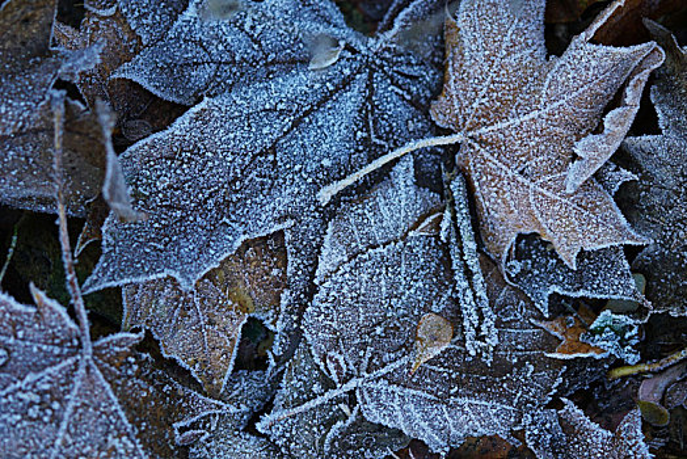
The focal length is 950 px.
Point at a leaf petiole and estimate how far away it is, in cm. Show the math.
Pixel: (386, 160)
Opposite edges: (317, 194), (460, 133)
Apparent size = √((460 − 317)² + (194 − 133)²) = 155 px
True size ≈ 4.4 cm
Distance = focal length × true size / apparent size = 950 × 4.4 / 155 = 27.0 cm
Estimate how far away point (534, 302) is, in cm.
28.1
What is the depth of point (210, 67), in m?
0.27
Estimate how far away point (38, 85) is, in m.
0.25
